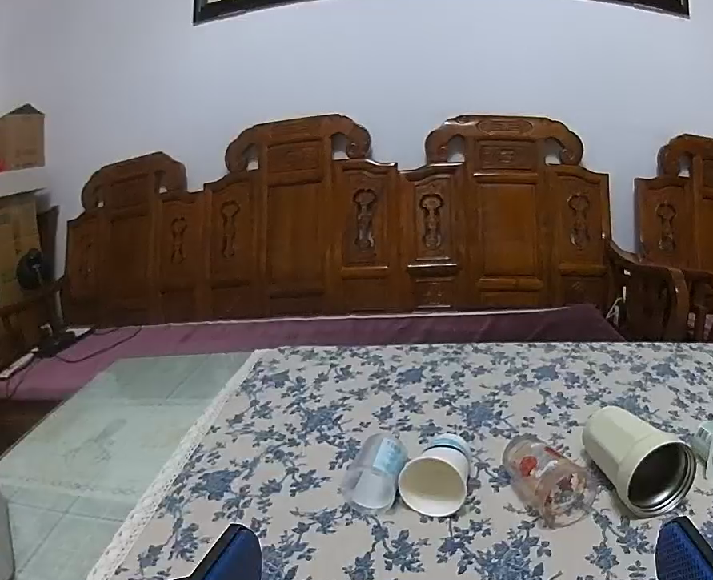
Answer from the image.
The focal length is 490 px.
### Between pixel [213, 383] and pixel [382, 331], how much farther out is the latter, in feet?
around 1.8 ft

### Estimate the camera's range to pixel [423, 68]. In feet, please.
around 5.2 ft

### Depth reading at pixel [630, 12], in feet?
around 4.5 ft

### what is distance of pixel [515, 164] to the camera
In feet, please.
around 5.1 ft

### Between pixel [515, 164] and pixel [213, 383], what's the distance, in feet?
around 3.9 ft

